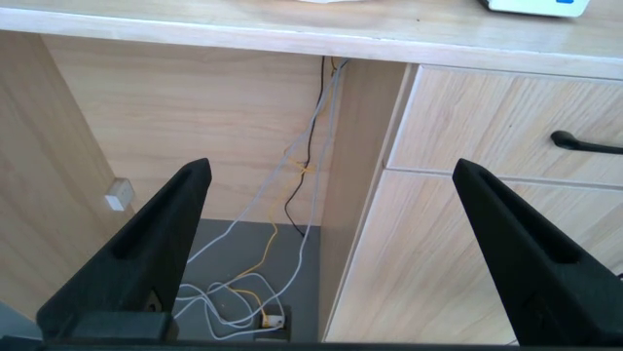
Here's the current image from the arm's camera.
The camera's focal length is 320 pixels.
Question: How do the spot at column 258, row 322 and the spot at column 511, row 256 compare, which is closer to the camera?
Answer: spot at column 511, row 256

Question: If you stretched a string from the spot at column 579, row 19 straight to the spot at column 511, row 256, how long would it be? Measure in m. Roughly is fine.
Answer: 0.36

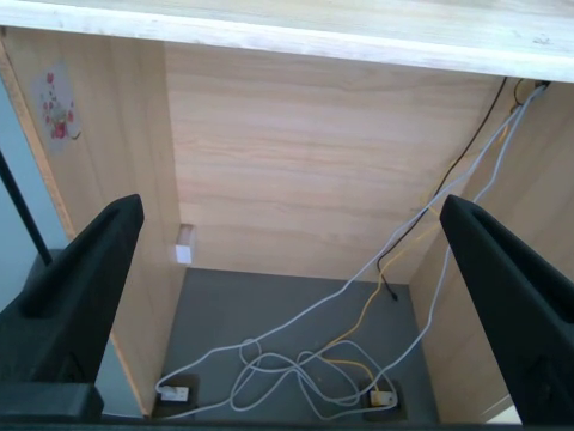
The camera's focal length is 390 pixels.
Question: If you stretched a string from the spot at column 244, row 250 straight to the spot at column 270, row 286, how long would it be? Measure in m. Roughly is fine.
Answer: 0.16

